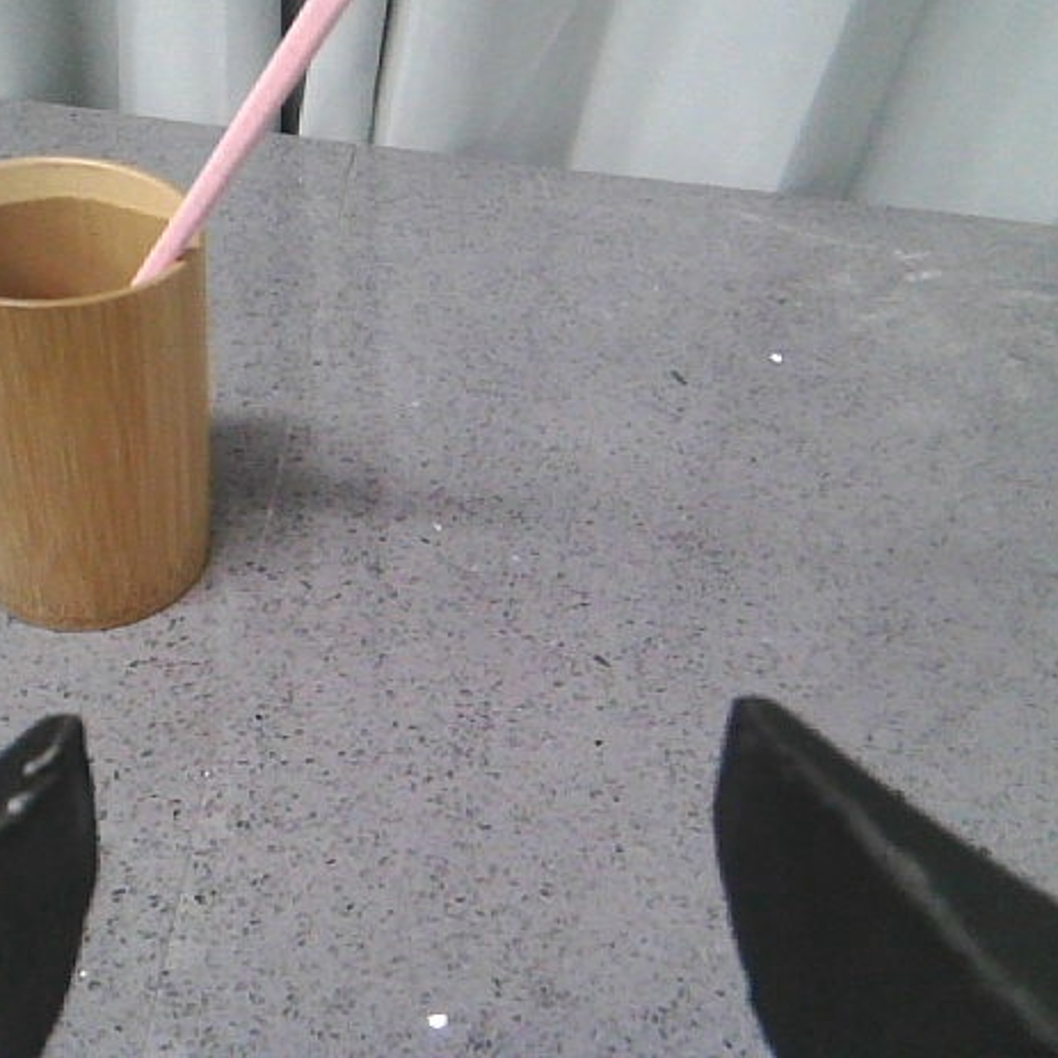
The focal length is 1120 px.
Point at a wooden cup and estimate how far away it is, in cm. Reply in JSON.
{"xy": [69, 373], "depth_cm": 29.6}
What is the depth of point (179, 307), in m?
0.31
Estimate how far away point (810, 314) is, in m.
0.56
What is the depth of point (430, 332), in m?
0.52
